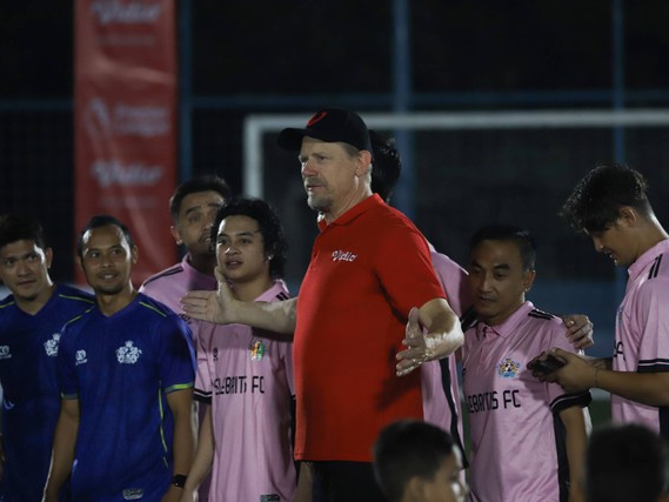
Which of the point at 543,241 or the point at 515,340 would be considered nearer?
the point at 515,340

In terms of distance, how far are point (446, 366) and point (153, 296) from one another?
8.65 feet

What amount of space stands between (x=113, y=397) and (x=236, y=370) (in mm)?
505

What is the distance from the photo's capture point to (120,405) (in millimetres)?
9658

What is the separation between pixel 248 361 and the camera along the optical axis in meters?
9.81

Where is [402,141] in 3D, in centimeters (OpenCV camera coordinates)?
(79, -126, 2863)

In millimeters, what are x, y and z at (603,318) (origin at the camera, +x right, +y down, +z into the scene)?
(3239, 806, 29914)

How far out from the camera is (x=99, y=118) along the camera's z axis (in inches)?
1051

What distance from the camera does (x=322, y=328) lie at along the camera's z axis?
8.35m

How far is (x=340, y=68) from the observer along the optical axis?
45034 millimetres

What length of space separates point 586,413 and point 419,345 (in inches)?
70.0

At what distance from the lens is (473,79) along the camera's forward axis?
149ft

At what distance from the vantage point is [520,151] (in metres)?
32.6

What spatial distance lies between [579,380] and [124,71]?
61.0 ft

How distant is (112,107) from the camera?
87.3 feet

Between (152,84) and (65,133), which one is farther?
(65,133)

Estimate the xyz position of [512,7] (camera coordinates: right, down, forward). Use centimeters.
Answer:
(326, -447, 4569)

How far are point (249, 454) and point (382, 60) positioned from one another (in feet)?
116

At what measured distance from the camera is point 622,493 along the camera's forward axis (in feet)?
19.9

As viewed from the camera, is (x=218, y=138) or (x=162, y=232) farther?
(x=218, y=138)

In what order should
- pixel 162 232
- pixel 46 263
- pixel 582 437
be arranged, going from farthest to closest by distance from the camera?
pixel 162 232 → pixel 46 263 → pixel 582 437

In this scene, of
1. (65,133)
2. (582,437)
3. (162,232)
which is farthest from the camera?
(65,133)

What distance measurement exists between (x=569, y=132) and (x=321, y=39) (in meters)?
12.9
